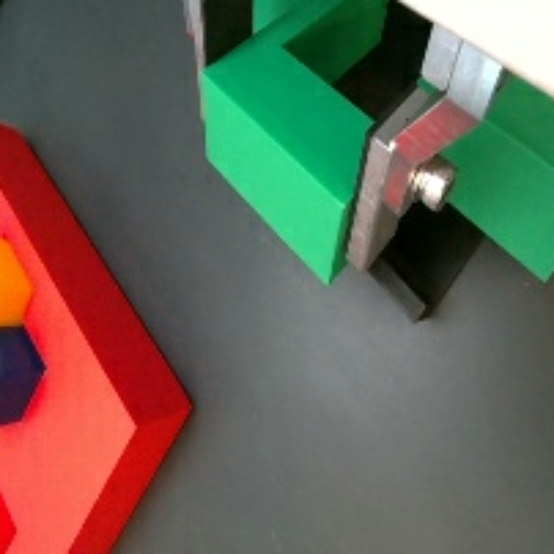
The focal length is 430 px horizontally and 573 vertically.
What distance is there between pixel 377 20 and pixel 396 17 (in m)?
0.02

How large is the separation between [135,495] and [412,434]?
166 millimetres

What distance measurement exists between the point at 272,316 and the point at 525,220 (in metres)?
0.13

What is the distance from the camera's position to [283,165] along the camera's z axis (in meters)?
0.14

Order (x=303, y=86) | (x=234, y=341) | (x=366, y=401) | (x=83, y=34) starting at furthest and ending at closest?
(x=83, y=34) > (x=234, y=341) > (x=366, y=401) > (x=303, y=86)

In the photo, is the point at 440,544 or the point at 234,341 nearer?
the point at 440,544

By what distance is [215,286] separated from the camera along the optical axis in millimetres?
261

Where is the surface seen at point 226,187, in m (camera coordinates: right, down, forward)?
(-0.031, -0.041, 0.260)

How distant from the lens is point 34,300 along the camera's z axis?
0.25m

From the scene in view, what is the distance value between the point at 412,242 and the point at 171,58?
0.597 feet

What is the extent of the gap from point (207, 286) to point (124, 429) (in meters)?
0.08

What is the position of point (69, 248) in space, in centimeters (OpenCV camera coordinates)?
(-13.6, -1.4, 27.7)

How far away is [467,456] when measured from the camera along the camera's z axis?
0.666ft

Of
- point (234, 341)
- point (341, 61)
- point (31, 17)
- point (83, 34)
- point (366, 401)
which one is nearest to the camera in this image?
point (341, 61)

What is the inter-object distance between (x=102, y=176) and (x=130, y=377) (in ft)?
0.41

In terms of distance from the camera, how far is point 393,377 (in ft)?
0.71

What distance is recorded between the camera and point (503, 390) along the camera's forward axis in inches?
7.79

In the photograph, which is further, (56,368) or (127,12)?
(127,12)

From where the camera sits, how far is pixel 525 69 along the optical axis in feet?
0.22

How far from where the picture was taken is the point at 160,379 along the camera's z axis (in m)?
0.25

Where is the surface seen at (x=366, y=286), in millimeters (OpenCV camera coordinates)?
(46, 4, 224)

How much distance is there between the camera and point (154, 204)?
281 millimetres
